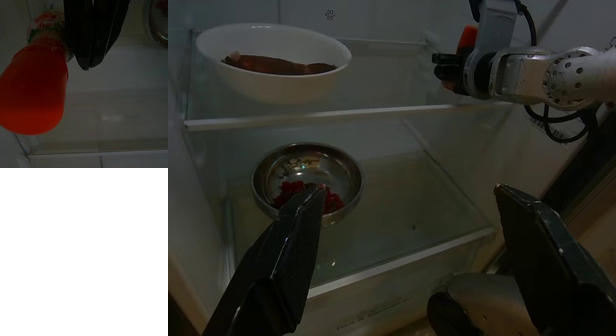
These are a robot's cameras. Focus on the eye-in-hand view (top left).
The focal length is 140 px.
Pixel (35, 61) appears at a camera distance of 6.0 cm.
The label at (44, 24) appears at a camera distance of 9.6 cm.
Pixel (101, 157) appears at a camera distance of 23.4 cm.
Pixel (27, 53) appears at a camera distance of 6.4 cm.
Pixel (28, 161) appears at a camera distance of 22.3 cm.
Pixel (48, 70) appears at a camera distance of 6.0 cm.
